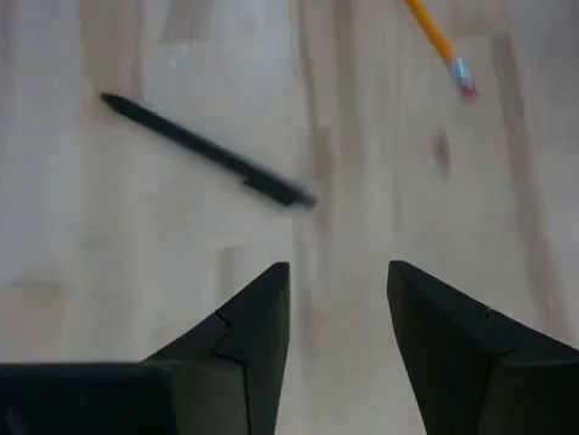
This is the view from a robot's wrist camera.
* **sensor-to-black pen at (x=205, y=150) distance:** 0.23 m
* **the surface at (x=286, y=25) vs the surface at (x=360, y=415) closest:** The surface at (x=360, y=415)
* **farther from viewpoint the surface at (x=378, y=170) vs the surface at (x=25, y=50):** The surface at (x=25, y=50)
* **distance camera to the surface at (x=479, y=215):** 0.21 m
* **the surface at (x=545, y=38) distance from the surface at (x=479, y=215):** 0.12 m
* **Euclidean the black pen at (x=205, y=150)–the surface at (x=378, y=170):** 0.10 m
